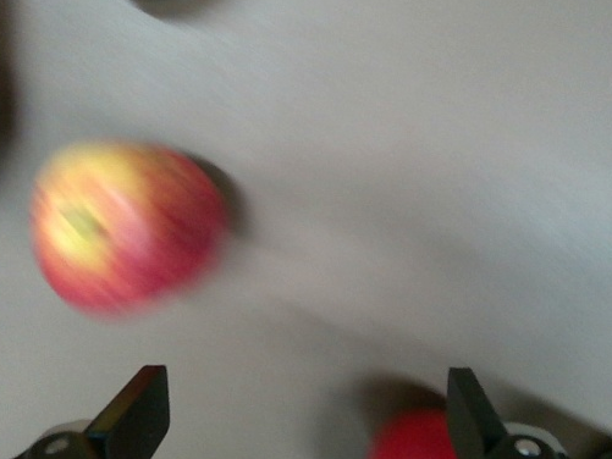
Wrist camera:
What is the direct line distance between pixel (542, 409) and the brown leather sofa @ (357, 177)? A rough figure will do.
I can't tell, because I don't see any brown leather sofa.

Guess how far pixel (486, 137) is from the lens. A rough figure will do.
About 23 cm

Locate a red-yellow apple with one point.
(126, 226)

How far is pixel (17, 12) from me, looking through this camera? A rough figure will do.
About 23 cm

